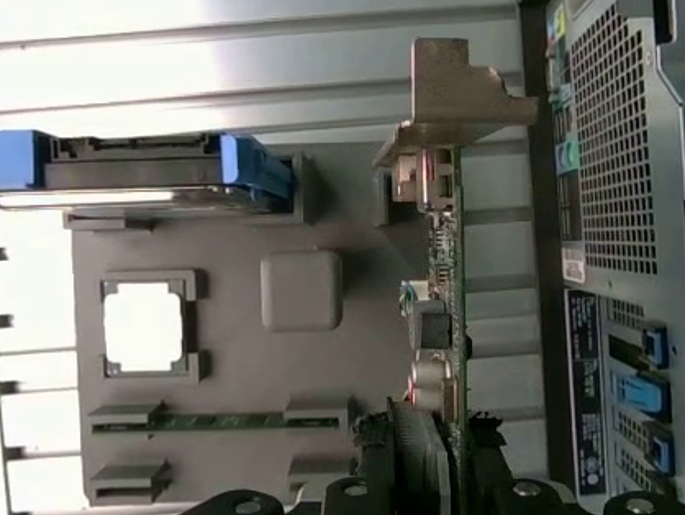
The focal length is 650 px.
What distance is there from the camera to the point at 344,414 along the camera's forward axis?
354 mm

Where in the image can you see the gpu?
[444,296]

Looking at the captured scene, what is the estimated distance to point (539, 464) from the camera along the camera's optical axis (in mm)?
375

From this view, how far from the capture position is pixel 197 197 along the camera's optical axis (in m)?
0.244

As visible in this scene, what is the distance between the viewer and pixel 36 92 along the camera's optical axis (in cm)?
39.6

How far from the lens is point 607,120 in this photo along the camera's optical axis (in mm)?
272

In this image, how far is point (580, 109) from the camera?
1.009 feet

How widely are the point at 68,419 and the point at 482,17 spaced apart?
1.128ft

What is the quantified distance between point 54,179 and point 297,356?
0.187 meters

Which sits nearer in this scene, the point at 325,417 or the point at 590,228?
the point at 590,228

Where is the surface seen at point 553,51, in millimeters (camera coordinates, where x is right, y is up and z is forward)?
(115, 112, 342)

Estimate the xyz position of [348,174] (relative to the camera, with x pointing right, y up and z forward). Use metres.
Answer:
(0.004, 0.048, 0.378)

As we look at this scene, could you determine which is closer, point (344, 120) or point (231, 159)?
point (231, 159)

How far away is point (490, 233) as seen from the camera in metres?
0.377

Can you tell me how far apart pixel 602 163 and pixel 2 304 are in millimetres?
348

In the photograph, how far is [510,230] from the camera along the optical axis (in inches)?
14.80

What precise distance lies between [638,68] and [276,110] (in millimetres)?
213

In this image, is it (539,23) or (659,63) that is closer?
(659,63)
